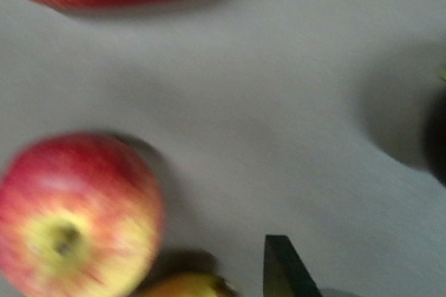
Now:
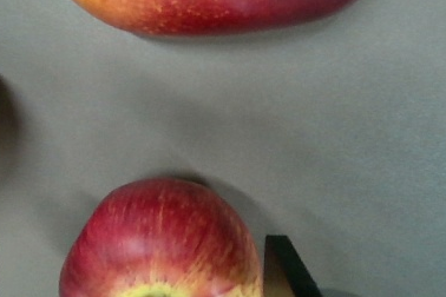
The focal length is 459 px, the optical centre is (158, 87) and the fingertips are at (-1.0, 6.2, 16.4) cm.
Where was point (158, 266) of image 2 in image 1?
[64, 199]
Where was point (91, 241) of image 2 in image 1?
[9, 179]
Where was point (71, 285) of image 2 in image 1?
out of view
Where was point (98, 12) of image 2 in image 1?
out of view
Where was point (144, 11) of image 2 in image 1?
out of view
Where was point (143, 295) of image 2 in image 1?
[52, 223]
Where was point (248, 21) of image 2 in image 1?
out of view
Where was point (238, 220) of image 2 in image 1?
[141, 165]
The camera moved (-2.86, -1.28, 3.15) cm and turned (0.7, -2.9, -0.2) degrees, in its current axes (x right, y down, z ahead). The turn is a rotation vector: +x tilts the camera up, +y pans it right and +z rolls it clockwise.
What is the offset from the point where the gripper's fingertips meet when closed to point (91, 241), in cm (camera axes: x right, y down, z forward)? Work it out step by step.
In image 1: (9, 179)
Lens distortion: small
Without the rotation = (9, 179) rotated by (-0.7, 2.9, 0.2) degrees = (34, 183)
Parallax in y = 183 - 241 = -58 px
Pixels from centre = 183 - 87 = 96 px
Depth = (focal length · move down - pixels from centre · move ahead) / parallax = (459 · (-1.28) - 96 · 3.15) / (-58) = (-587.52 - 302.4) / (-58) = -889.92 / (-58) = 15.3 cm
Right of the camera = (x - centre x) · depth / focal length = (91 - 158) · 15.3 / 459 = -2.2 cm
Down from the camera = (y - centre y) · depth / focal length = (241 - 87) · 15.3 / 459 = 5.1 cm
From the fingertips = (right, down, depth) - fingertips = (-2.2, 5.1, 15.3) - (-1.0, 6.2, 16.4) = (-1.2, -1.1, -1.1) cm
Between the fingers? maybe
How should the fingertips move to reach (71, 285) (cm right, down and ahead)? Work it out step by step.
In image 1: out of view, so can't triangulate
Estimated depth ≈ 15.3 cm
Right of the camera = (x - centre x) · depth / focal length = (71 - 158) · 15.3 / 459 = -2.9 cm
Down from the camera = (y - centre y) · depth / focal length = (285 - 87) · 15.3 / 459 = 6.6 cm
From the fingertips = (right, down, depth) - fingertips = (-2.9, 6.6, 15.3) - (-1.0, 6.2, 16.4) = (-1.9, 0.4, -1.1) cm
Between the fingers? yes
